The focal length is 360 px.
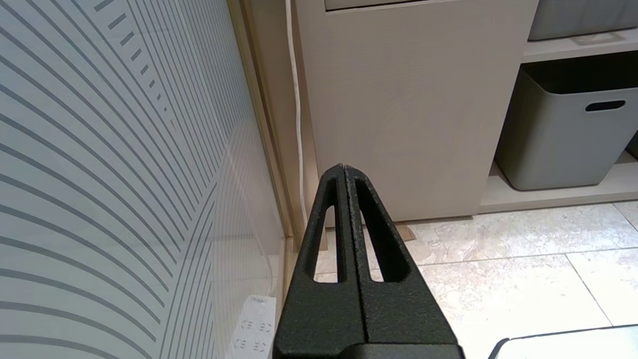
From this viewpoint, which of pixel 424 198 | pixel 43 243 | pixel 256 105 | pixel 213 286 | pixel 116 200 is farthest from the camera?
pixel 424 198

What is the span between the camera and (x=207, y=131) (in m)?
0.370

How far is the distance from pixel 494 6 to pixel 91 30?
619mm

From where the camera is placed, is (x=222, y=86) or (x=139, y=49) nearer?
(x=139, y=49)

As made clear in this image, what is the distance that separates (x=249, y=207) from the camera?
1.727ft

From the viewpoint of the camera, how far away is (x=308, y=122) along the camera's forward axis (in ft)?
2.279

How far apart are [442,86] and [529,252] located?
19.25 inches

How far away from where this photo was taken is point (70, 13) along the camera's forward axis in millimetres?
184

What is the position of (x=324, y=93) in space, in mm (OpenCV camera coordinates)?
(8, -165, 689)

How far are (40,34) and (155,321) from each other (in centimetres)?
17.8

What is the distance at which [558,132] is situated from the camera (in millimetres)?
831

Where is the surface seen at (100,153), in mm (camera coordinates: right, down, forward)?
(-123, -15, 197)

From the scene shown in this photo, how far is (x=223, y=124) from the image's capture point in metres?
0.430

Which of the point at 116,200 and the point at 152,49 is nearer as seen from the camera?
the point at 116,200

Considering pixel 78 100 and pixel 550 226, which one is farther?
pixel 550 226

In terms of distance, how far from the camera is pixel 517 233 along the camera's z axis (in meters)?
0.918

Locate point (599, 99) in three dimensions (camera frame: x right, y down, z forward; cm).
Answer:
(59.8, -17.0, 77.4)

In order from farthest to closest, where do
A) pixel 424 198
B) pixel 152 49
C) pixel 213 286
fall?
pixel 424 198
pixel 213 286
pixel 152 49

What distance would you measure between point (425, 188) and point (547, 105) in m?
0.314

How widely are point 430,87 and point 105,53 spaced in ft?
1.976

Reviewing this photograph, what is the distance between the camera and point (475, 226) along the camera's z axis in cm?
94.4

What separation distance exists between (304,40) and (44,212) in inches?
21.31

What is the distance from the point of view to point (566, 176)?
3.048 ft
